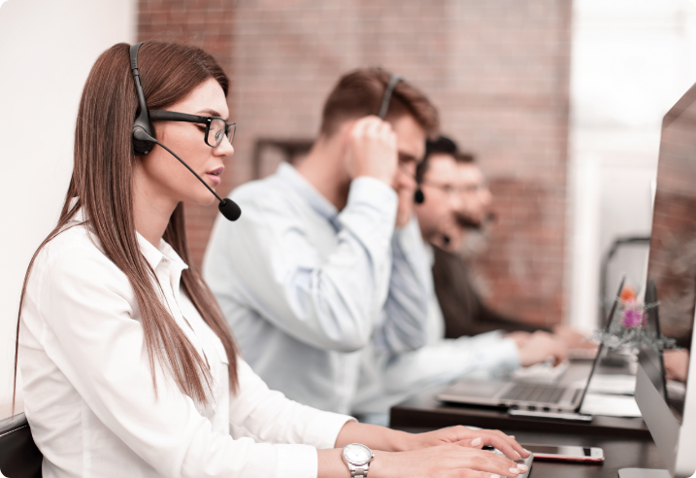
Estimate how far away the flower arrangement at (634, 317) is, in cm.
270.5
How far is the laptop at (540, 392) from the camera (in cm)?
294.5
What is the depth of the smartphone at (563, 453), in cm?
260.6
